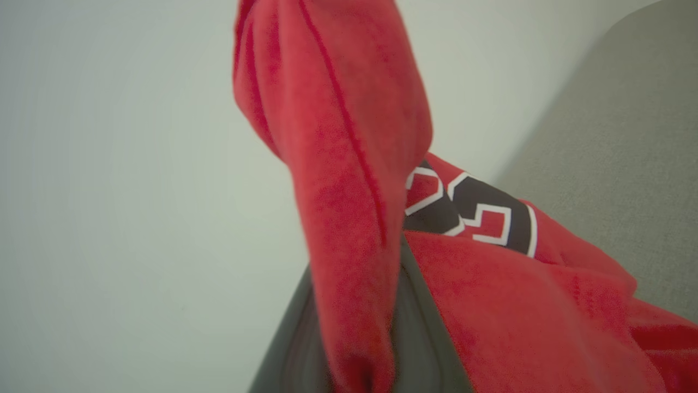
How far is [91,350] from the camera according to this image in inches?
11.92

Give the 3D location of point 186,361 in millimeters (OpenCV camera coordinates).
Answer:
(-226, 237, 365)

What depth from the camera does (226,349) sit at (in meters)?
0.390

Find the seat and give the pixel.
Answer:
(627, 153)

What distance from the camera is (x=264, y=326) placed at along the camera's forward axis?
411mm

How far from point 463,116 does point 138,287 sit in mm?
524

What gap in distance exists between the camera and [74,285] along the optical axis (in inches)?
10.98

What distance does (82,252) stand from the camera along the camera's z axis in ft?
0.904

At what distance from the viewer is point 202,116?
0.994 feet

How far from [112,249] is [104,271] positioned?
0.094ft

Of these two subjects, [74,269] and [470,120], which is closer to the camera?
[74,269]

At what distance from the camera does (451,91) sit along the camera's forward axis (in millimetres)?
429

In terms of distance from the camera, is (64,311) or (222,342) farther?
(222,342)

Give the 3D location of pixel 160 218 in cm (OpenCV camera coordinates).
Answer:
(-21.4, 2.9, 30.2)

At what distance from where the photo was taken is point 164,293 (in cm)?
32.7

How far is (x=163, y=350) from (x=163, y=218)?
0.188 meters

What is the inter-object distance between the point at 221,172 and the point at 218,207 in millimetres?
45
